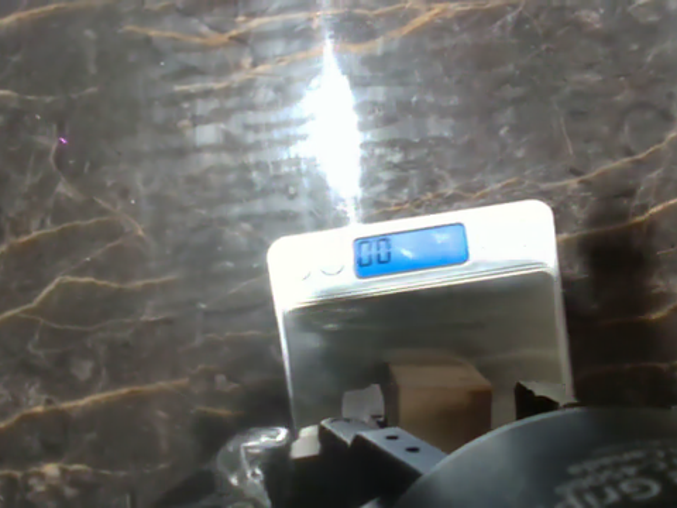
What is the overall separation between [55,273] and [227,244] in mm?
66

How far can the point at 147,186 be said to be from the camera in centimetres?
24.2

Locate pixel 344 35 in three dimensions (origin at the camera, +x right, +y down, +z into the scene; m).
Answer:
(0.002, -0.081, 0.239)

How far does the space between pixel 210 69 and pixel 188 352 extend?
108 millimetres

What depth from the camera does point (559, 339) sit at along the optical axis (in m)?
0.242

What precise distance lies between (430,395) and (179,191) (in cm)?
12.0

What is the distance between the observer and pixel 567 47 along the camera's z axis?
24.1 centimetres

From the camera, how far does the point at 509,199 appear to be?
0.804ft

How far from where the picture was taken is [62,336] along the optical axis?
0.808 feet

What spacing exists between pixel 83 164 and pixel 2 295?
0.059 metres

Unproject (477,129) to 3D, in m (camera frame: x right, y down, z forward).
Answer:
(0.053, -0.047, 0.243)

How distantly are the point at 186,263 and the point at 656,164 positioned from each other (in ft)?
0.600

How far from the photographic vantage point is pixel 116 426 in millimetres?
249

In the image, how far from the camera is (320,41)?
0.239 metres

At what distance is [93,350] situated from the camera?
247 mm

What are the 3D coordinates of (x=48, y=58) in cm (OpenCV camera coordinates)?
(-10.8, -7.2, 23.9)

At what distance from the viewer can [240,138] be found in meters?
0.241

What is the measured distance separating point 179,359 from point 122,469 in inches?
1.95
